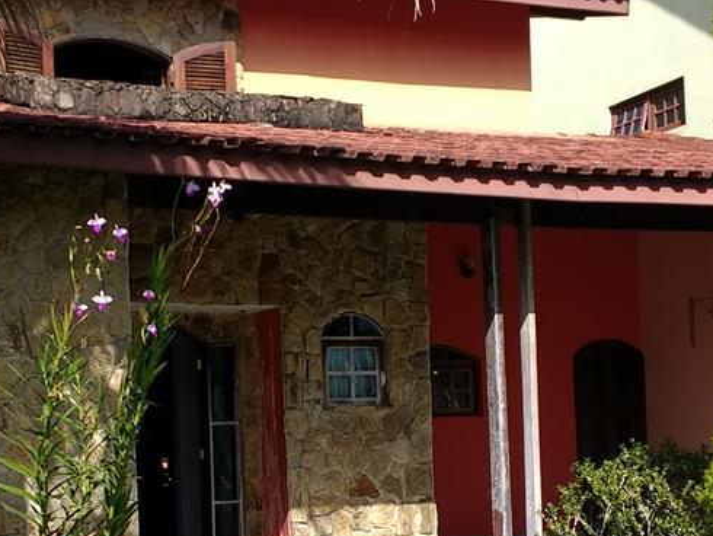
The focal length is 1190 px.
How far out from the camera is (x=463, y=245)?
1319 centimetres

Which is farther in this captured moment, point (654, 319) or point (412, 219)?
point (654, 319)

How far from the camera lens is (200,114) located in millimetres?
10082

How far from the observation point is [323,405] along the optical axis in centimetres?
1086

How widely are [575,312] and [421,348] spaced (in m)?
3.55

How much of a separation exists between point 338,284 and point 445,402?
2736 millimetres

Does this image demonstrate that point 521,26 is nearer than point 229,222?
No

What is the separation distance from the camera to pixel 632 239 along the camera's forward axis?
48.5ft

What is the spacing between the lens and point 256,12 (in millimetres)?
11826

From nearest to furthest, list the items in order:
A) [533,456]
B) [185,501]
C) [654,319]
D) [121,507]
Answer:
[121,507]
[533,456]
[185,501]
[654,319]

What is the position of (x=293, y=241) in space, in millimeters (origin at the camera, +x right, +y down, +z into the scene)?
(-593, -236, 10988)

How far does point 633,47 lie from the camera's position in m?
15.4

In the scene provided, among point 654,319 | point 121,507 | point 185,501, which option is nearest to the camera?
point 121,507

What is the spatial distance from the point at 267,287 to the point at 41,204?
285 centimetres

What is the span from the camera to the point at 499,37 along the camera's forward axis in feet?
42.4

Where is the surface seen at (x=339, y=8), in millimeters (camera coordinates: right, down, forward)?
(-193, -2544, 12179)

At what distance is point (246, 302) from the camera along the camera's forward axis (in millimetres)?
10688

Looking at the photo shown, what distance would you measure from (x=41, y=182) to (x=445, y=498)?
6.47 meters

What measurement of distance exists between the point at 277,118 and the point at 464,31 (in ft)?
10.4

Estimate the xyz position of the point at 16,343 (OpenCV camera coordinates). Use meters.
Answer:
(-2.40, 0.52, 8.21)

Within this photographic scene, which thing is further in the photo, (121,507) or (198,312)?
(198,312)

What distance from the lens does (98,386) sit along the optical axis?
7.61m

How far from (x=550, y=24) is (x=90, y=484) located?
13.8m
